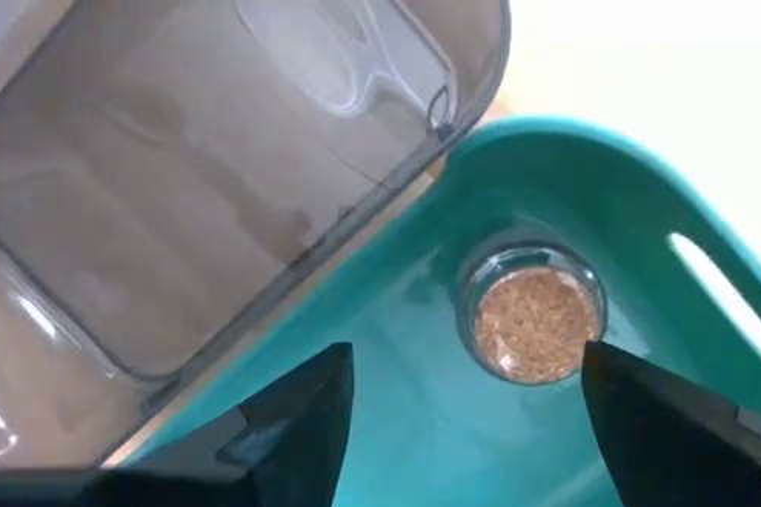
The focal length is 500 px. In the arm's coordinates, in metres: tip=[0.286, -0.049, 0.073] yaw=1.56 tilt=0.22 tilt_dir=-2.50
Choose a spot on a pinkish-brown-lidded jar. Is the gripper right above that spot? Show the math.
Pinkish-brown-lidded jar: pixel (532, 324)
Spot straight below the gripper: (477, 340)
Gap right in the image ≈ 0.014 m
Gap up in the image ≈ 0.004 m
Image right, in the arm's axes = (cos(yaw), sin(yaw)) = (cos(1.56), sin(1.56)) = (0.011, 1.000)
Image up, in the arm's axes = (-sin(yaw), cos(yaw)) = (-1.000, 0.011)
Move = gap right · image right + gap up · image up = 0.014 · (0.011, 1.000) + 0.004 · (-1.000, 0.011) = (-0.004, 0.014) m
Target = tip + move = (0.286, -0.049) + (-0.004, 0.014) = (0.282, -0.035) m
Distance to move = √((-0.004)² + 0.014²) = 0.015 m
Lined up (within 0.02 m)? 0.015 < 0.02, so yes
